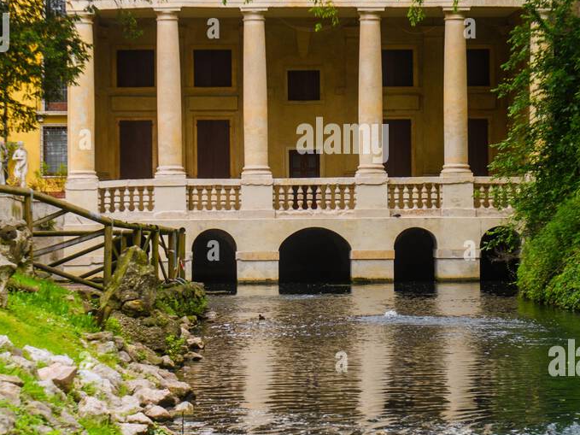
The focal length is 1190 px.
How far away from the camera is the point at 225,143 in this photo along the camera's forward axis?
1976 inches

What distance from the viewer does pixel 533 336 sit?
66.4 feet

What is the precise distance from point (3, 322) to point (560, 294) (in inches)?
658

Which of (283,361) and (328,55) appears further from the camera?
(328,55)

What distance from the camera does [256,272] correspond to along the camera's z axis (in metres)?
40.3

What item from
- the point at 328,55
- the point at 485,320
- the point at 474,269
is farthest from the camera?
the point at 328,55

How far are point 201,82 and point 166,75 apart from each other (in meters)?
7.86

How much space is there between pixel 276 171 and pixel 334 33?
20.2 ft

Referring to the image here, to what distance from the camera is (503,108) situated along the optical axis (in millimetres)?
49939

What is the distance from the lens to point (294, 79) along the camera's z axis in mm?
49479

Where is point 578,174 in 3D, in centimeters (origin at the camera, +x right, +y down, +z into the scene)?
(680, -100, 2785)

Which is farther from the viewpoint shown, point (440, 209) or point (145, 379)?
point (440, 209)

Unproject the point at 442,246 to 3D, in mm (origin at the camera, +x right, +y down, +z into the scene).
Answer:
(5236, 1001, 40985)

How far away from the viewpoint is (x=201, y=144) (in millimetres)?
50078

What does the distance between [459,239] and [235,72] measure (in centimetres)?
1384

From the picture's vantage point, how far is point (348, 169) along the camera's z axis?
4984cm

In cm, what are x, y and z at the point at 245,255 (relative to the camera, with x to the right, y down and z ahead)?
(-149, 129, 4032)

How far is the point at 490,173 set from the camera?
4626 cm

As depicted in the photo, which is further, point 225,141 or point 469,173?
point 225,141

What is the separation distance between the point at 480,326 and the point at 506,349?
4.25m

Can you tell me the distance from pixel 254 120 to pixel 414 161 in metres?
10.0

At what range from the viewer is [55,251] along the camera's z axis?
27.0m

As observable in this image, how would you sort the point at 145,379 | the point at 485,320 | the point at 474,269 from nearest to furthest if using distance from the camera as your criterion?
the point at 145,379, the point at 485,320, the point at 474,269
